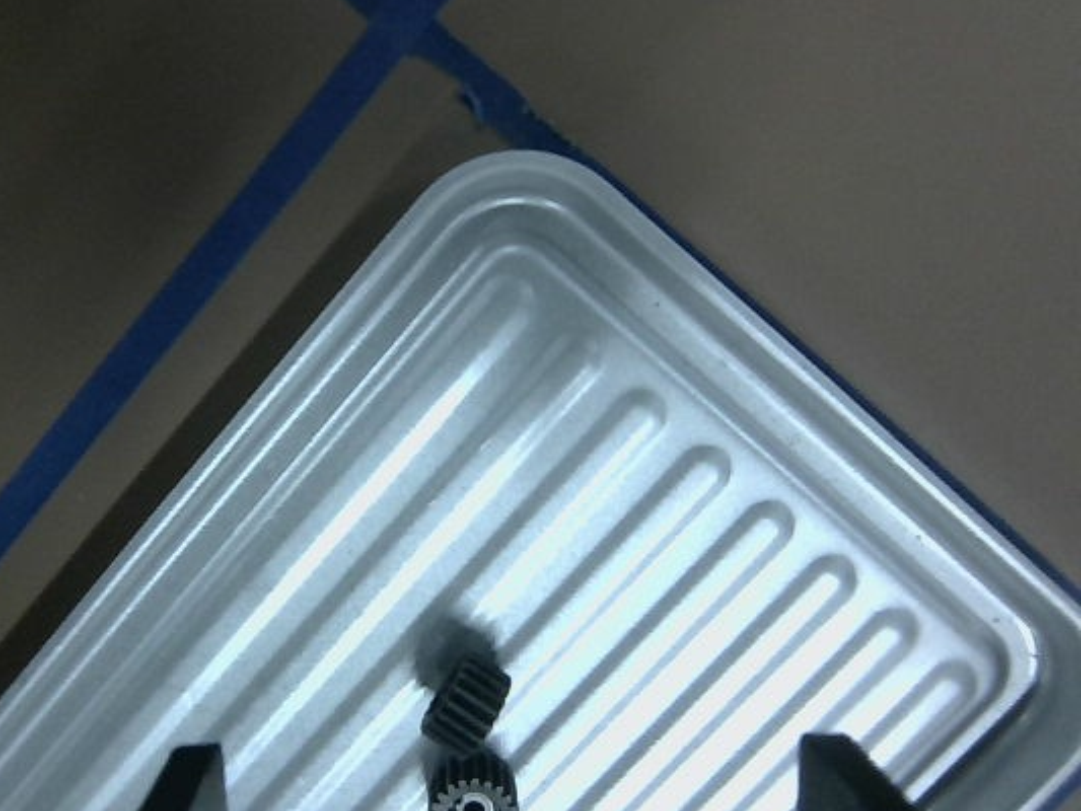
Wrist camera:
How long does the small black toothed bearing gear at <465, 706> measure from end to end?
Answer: ~0.02 meters
